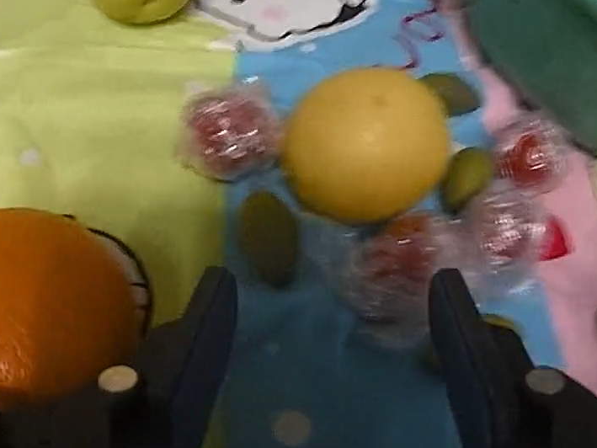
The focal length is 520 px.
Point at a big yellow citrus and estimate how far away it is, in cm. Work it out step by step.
Location: (364, 138)
Endpoints: (289, 183), (441, 107)
Apparent size = sqrt((441 - 289)**2 + (183 - 107)**2) = 170 px
Physical size ~ 5.5 cm
Distance from the camera = focal length * physical size / apparent size = 520 * 5.5 / 170 = 16.8 cm
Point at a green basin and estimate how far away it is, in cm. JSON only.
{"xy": [589, 17], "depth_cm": 19.0}
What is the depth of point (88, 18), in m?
0.207
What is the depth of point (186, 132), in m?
0.163
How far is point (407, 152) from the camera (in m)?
0.159
